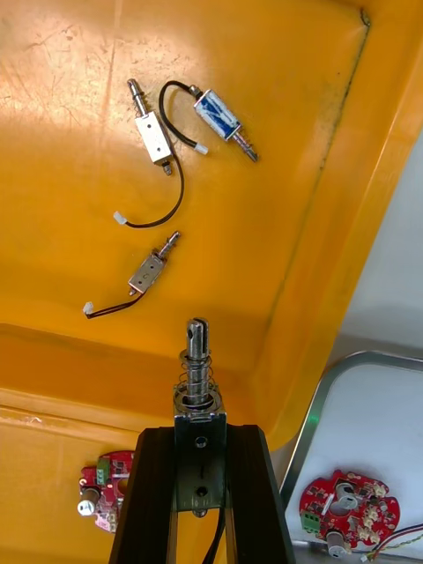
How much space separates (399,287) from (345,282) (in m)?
0.10

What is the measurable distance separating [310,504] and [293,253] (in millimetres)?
257

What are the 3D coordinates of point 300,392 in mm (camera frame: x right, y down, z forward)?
(63, 76, 221)

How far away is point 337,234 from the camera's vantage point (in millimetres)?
202

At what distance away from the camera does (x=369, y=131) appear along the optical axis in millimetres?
188

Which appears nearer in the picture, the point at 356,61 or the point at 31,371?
the point at 356,61

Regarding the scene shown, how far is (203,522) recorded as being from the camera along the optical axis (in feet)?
1.14

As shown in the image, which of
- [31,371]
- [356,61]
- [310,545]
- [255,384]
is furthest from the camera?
[310,545]

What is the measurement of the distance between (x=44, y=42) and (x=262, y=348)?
265mm

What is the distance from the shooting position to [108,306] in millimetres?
274

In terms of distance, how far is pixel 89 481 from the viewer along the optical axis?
322mm

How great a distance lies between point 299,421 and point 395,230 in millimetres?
155

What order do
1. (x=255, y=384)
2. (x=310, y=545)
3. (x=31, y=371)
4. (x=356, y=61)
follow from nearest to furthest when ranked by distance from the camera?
(x=356, y=61), (x=31, y=371), (x=255, y=384), (x=310, y=545)

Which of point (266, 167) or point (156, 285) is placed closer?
point (266, 167)

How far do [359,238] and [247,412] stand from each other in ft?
0.48

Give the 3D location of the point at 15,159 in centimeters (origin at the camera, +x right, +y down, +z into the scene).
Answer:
(-13.0, -7.9, 23.8)

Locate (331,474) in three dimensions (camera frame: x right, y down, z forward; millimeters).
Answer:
(123, 192, 326)

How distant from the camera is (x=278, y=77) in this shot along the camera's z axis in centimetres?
22.3

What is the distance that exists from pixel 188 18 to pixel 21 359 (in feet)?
0.84

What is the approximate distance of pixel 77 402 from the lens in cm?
22.6

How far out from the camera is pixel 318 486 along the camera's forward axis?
0.33 m

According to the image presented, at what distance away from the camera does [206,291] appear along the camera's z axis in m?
0.27
